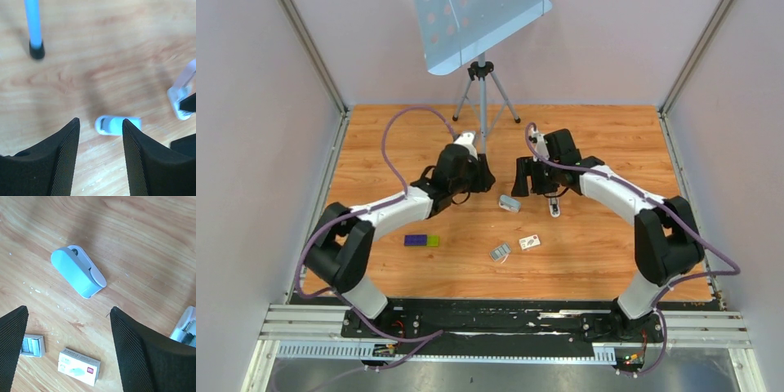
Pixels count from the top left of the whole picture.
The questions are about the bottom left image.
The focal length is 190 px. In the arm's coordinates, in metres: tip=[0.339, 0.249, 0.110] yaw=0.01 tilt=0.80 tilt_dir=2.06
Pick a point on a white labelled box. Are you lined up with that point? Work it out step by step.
White labelled box: at (79, 366)
Going straight down, the gripper lands at: (98, 292)
Error right in the picture ≈ -0.026 m
Error up in the picture ≈ -0.104 m
Picture right, in the arm's axes = (cos(yaw), sin(yaw)) = (cos(0.01), sin(0.01)) = (1.000, 0.010)
Picture up, in the arm's axes = (-sin(yaw), cos(yaw)) = (-0.010, 1.000)
Move = error right × picture right + error up × picture up = -0.026 × (1.000, 0.010) + (-0.104) × (-0.010, 1.000) = (-0.025, -0.104) m
New position = tip + move = (0.339, 0.249) + (-0.025, -0.104) = (0.314, 0.145) m
Distance to move = √((-0.025)² + (-0.104)²) = 0.107 m
Lined up (within 0.02 m)? 0.107 ≥ 0.02, so no
